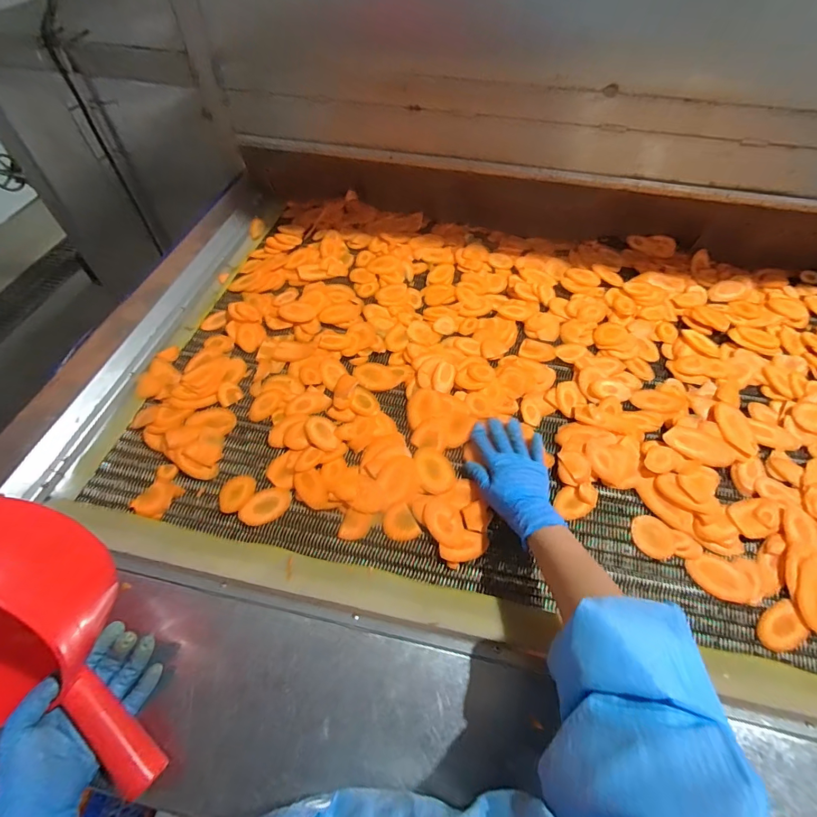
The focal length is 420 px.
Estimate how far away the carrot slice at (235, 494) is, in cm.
60.3
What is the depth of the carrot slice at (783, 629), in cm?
52.0
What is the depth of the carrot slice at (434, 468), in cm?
62.2
